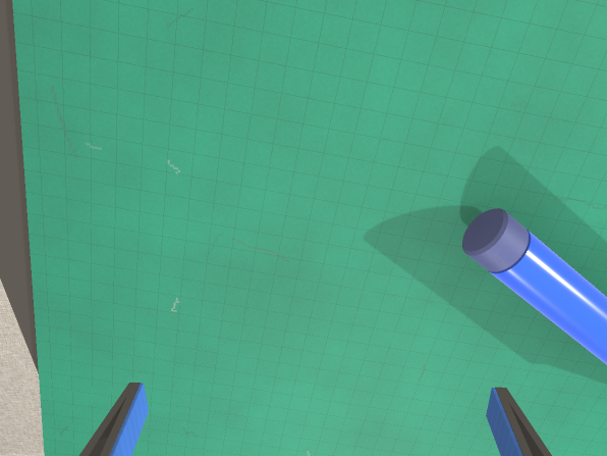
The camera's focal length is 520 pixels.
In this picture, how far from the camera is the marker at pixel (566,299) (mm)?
170 millimetres or so.

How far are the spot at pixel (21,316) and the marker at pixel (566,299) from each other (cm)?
Best guess: 20.1 centimetres.

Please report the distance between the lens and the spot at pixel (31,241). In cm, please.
The depth is 18.7 centimetres.

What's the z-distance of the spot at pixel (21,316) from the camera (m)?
Looks like 0.205 metres.

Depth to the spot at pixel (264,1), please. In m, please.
Looks like 0.145 metres.

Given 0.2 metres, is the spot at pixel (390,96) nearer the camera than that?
Yes.

